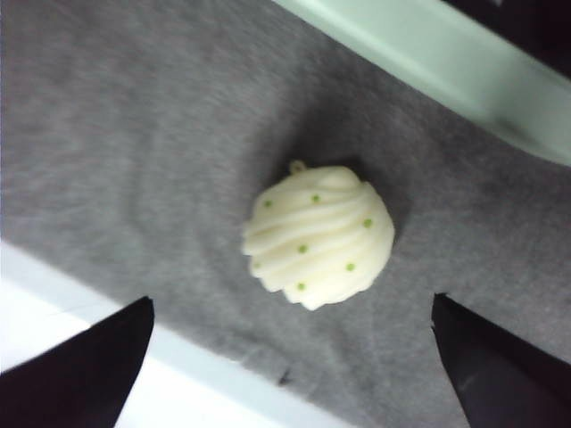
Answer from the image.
Query: For this image, determine the depth of the bun located at (317, 235). (Unit: centimeters) A rough figure will do.
Result: Approximately 14 centimetres.
Query: Which one is farther, camera-wise: point (190, 270) or point (359, 258)?
Result: Point (190, 270).
Query: Quick one: how much further out is point (401, 369) than point (480, 372) (centimeters)? A rough figure will do.
Result: Approximately 9 centimetres.
Query: What distance is point (146, 236) from the camera at (centimeters)? A rough figure will do.
Result: Approximately 18 centimetres.
Query: Estimate how far from the lens point (353, 77) is. (Unit: centimeters) A rough figure will do.
Result: Approximately 16 centimetres.
